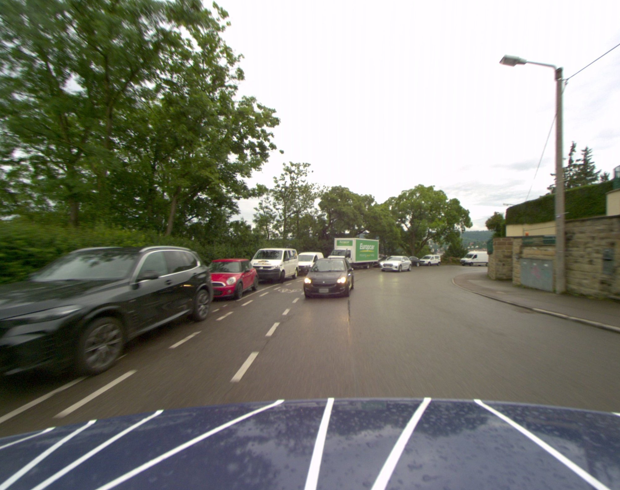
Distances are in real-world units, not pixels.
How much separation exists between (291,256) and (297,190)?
14199mm

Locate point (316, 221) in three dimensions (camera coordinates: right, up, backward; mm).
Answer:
(960, 2837, -35248)

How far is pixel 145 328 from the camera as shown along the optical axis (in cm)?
495

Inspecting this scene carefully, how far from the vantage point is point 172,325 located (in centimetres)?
573

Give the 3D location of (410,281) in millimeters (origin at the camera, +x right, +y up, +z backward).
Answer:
(6855, -2426, -18622)

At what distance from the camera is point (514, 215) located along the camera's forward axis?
901 inches

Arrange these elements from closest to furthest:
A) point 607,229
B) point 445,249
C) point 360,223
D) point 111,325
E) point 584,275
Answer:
point 111,325
point 607,229
point 584,275
point 360,223
point 445,249

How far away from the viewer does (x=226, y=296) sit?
9715 mm

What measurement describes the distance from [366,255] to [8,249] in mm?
27378

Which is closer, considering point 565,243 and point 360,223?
point 565,243

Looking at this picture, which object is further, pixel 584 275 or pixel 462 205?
pixel 462 205

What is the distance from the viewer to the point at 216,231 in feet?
58.5

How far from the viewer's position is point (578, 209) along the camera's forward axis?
15.6 meters

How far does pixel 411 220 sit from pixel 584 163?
25.2 metres

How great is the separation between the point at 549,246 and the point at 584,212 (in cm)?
785

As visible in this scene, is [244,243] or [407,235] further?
[407,235]

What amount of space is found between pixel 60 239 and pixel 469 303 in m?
12.4

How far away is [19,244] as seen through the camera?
6.97m

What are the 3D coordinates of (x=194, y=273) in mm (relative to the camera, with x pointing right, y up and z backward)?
(-2721, -688, -7023)

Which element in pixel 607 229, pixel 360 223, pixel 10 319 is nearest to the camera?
pixel 10 319

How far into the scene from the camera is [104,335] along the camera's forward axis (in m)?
4.05

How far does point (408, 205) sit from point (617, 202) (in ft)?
109

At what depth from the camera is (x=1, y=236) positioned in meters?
7.07
